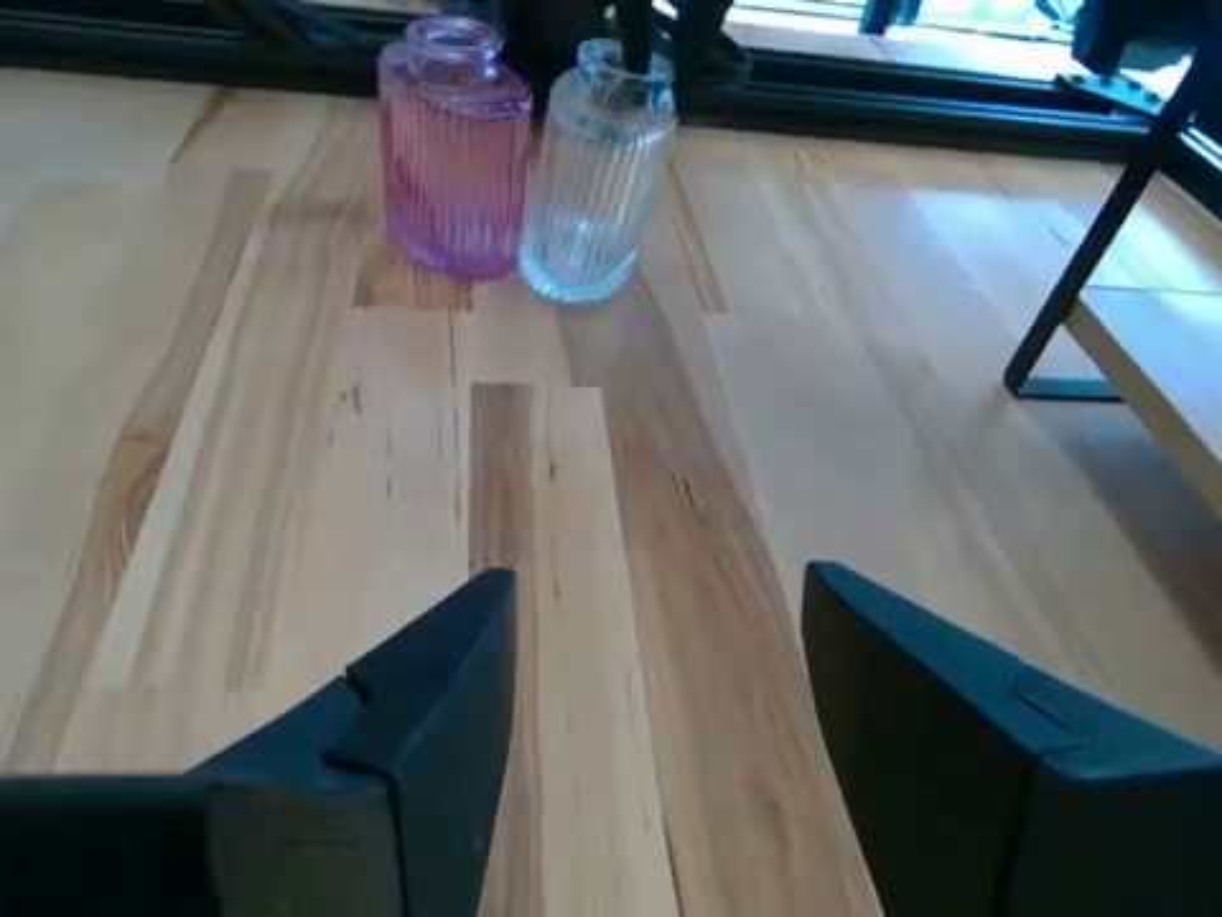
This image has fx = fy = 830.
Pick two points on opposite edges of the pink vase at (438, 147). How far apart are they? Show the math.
Physical size ≈ 5.4 cm
Edge pixels: (383, 147), (525, 147)
Size in pixels = 525 - 383 = 142 px
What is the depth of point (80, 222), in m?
0.319
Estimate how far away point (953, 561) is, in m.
0.252
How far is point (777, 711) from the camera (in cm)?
20.8
